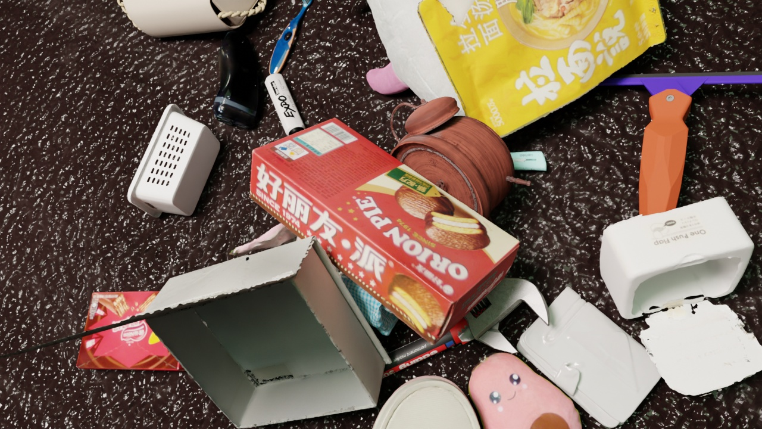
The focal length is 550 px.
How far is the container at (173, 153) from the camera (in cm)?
66.4
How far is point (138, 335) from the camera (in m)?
0.62
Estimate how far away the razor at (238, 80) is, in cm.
70.8
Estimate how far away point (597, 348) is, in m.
0.49
